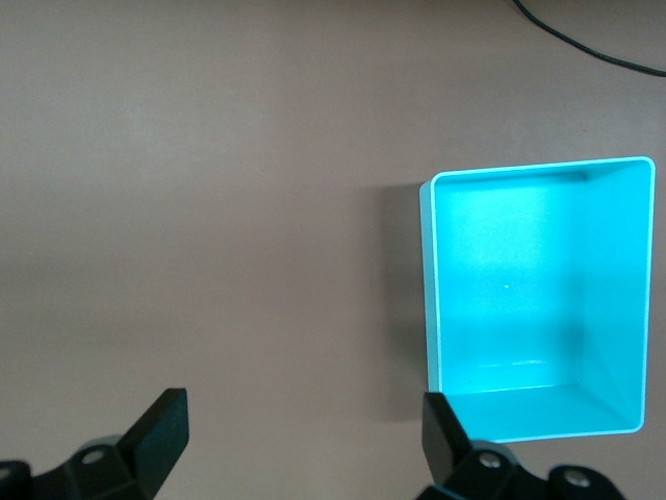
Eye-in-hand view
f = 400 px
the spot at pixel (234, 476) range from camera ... 58.7 cm
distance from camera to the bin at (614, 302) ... 50.2 cm
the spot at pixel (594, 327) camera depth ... 54.0 cm
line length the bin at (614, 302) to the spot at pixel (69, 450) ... 77.3 cm
